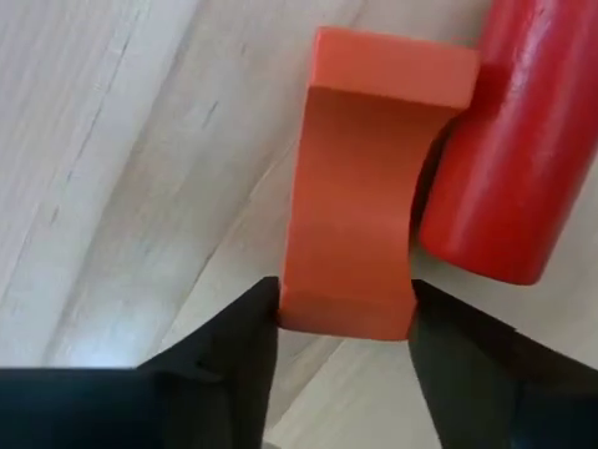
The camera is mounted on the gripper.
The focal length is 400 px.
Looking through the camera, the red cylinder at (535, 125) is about eight centimetres away.
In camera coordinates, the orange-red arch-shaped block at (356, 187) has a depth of nine centimetres.
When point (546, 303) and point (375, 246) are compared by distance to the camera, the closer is point (375, 246).
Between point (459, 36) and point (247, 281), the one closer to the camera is point (459, 36).
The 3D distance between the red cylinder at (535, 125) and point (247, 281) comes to eight centimetres.
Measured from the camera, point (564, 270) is twelve centimetres away.
